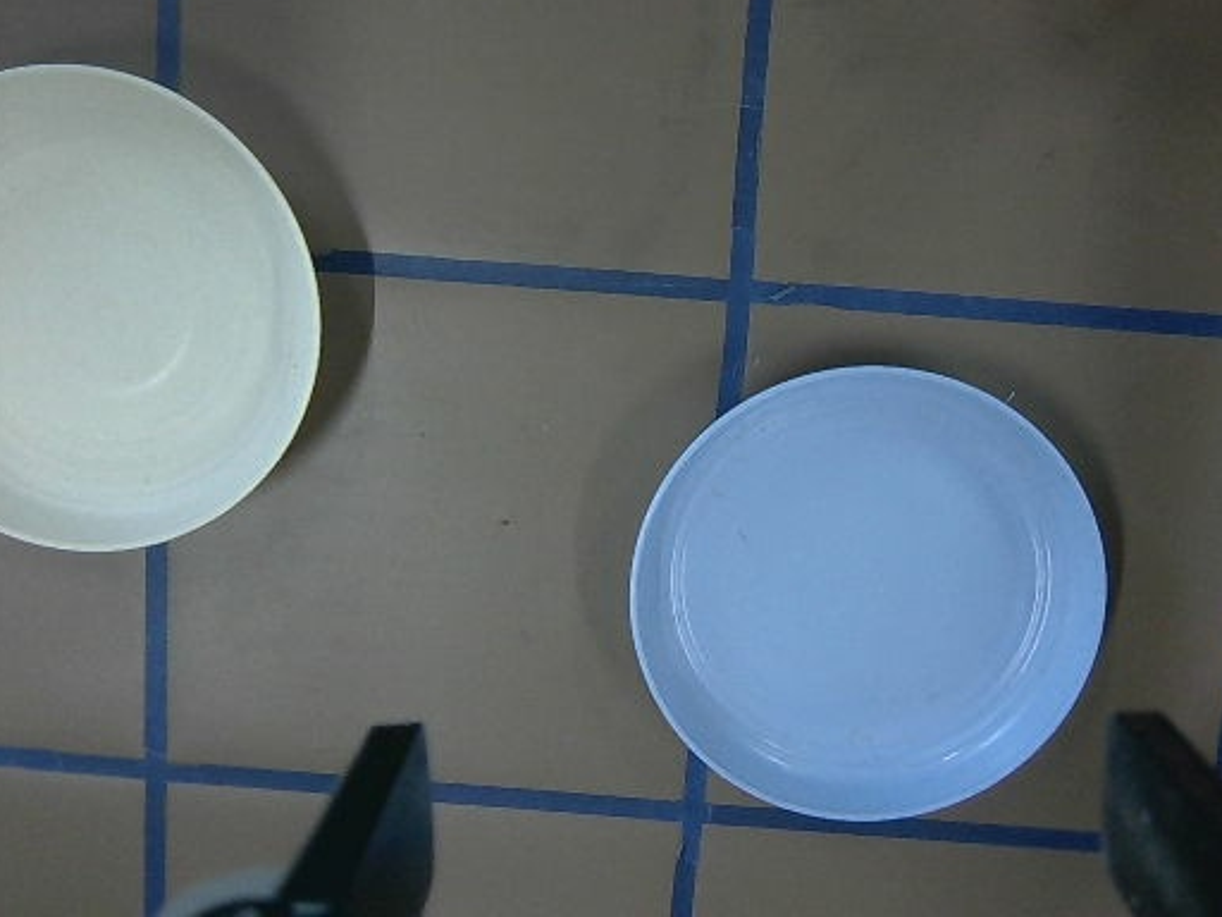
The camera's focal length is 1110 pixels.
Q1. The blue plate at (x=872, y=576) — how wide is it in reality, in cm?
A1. About 20.3 cm.

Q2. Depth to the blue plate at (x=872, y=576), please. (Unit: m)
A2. Approximately 0.485 m.

